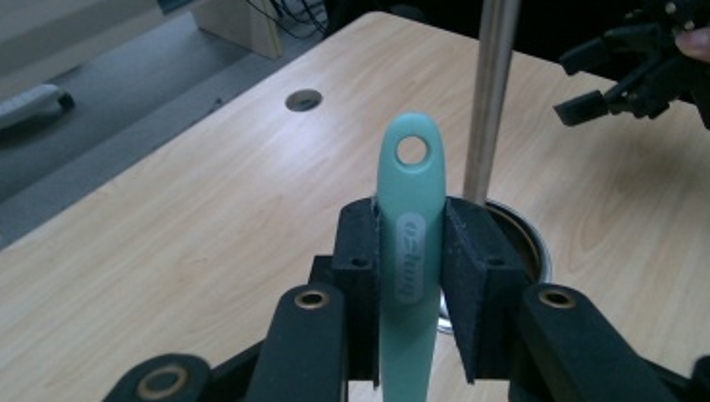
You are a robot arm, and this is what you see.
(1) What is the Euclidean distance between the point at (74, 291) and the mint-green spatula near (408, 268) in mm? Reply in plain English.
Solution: My estimate is 404 millimetres.
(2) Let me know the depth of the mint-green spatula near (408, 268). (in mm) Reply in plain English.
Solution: It's roughly 109 millimetres from the lens.
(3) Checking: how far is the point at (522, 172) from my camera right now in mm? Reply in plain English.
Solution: It's roughly 432 millimetres from the lens.
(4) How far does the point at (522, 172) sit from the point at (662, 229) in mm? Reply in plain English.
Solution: 135 millimetres or so.
